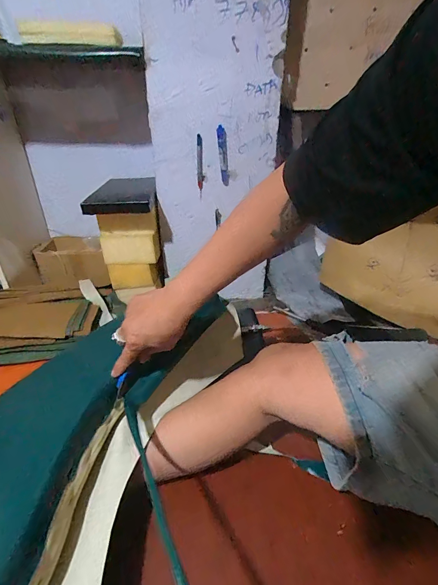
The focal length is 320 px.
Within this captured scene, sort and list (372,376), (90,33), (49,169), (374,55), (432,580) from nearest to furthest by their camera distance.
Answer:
(372,376) → (432,580) → (90,33) → (374,55) → (49,169)

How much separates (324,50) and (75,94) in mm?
695

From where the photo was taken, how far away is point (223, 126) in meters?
0.785

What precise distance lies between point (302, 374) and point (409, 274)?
0.683 meters

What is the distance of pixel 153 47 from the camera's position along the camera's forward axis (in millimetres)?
691

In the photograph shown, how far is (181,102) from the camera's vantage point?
0.759m

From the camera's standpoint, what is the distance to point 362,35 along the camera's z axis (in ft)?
2.654

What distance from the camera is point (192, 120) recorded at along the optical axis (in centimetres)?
77.9

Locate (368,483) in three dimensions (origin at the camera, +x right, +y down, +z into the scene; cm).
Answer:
(19.2, 24.6, 41.3)

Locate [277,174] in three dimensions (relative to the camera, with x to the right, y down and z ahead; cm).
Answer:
(7.1, -14.3, 38.8)

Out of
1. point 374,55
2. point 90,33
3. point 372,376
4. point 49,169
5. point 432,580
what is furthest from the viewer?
point 49,169

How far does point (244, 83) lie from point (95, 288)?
2.228ft

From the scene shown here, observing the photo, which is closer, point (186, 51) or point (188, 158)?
point (186, 51)

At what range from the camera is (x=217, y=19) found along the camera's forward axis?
0.680 meters

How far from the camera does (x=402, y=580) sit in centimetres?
49.3

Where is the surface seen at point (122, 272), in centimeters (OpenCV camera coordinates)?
(-27.5, -5.7, 91.6)

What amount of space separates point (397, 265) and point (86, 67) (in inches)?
40.53

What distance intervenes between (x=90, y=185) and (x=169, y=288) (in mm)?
869

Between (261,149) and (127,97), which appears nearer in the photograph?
(261,149)

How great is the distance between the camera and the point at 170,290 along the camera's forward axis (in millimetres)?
452

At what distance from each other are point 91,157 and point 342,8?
79.0 centimetres

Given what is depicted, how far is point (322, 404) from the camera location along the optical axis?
1.486 ft

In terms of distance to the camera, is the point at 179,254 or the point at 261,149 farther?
the point at 179,254
